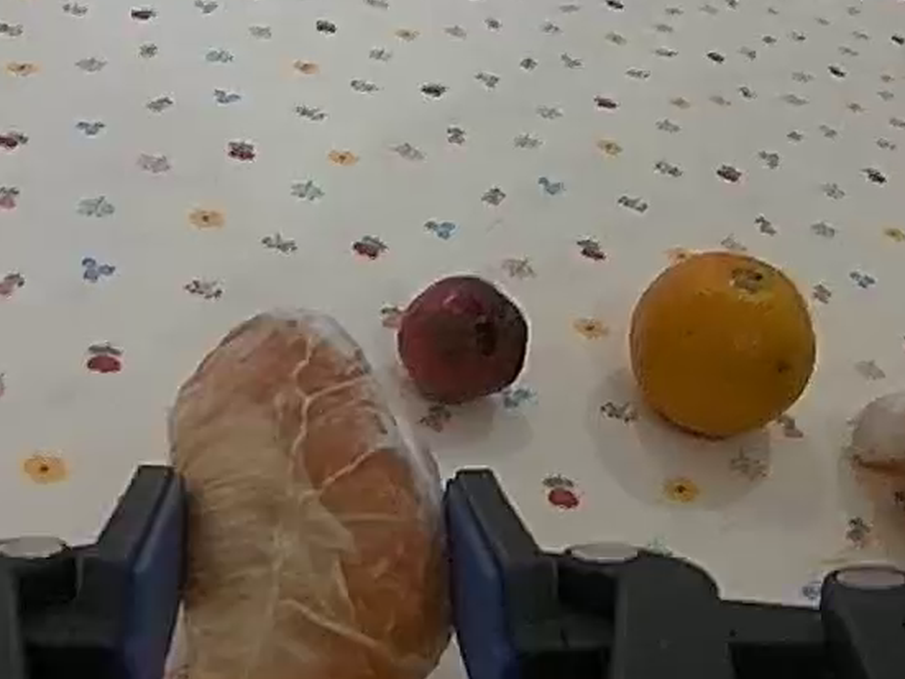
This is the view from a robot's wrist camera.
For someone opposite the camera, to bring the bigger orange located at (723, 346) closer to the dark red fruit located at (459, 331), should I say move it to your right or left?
Right

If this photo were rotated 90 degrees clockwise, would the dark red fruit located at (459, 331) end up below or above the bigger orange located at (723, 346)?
Above

